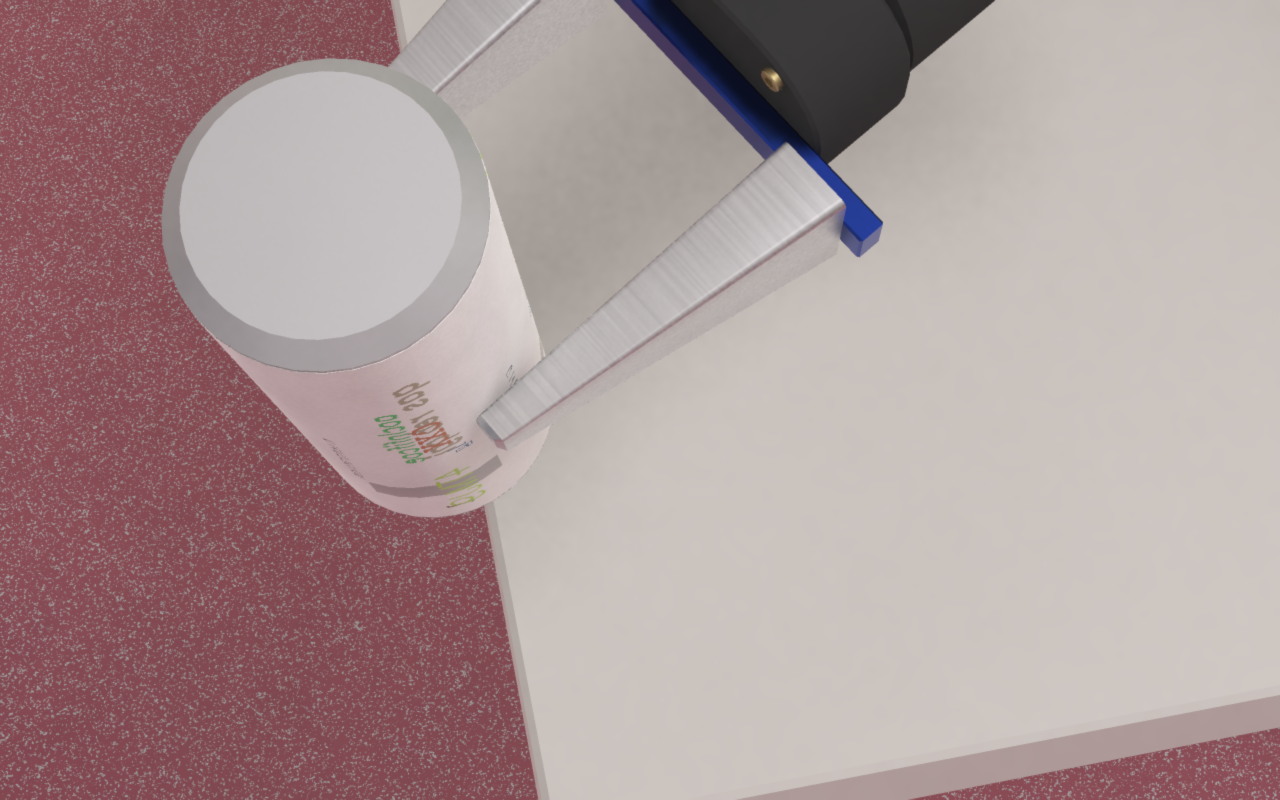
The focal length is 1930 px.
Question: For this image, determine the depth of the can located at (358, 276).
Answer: Approximately 302 mm.

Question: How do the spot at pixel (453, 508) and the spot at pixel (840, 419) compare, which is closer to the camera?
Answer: The spot at pixel (453, 508).

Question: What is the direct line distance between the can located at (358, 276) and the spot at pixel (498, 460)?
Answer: Approximately 102 mm.

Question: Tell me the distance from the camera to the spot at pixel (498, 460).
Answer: Approximately 398 mm.

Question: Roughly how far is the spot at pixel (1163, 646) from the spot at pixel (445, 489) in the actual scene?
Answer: Approximately 235 mm.

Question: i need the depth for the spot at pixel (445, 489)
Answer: Approximately 398 mm.

